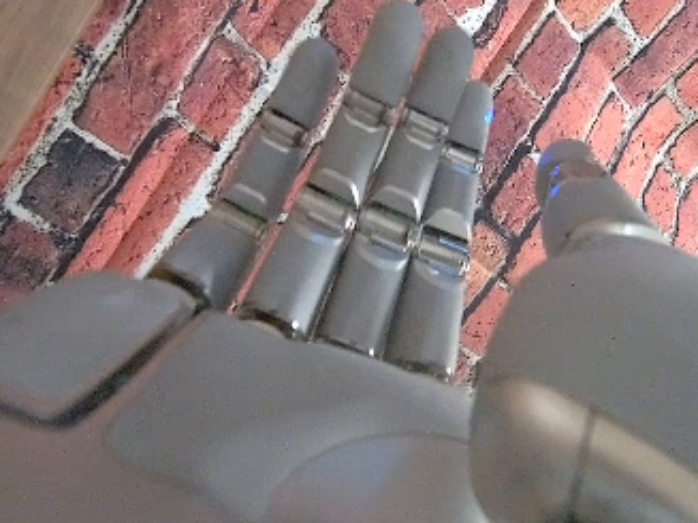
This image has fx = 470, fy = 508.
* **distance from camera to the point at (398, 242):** 12.5 centimeters.
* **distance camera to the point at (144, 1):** 44.6 centimeters.
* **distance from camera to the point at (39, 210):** 48.3 centimeters.
